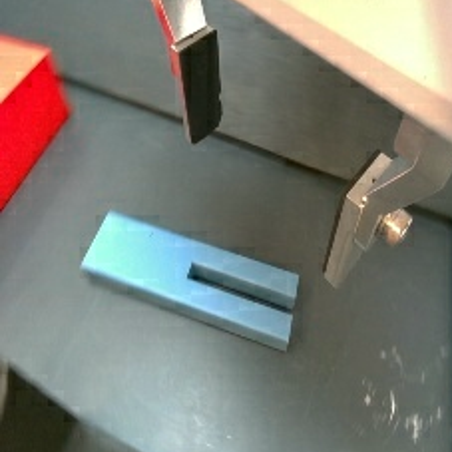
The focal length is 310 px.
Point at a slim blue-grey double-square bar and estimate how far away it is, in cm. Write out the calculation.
Pixel: (239, 295)
Edge pixels: (92, 244), (290, 312)
Size in pixels = sqrt((290 - 92)**2 + (312 - 244)**2) = 209 px
Physical size ~ 14.8 cm
Distance = focal length * physical size / size in pixels = 310 * 14.8 / 209 = 22.0 cm
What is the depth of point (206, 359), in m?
0.207
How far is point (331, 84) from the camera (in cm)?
26.2
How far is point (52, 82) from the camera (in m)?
0.285
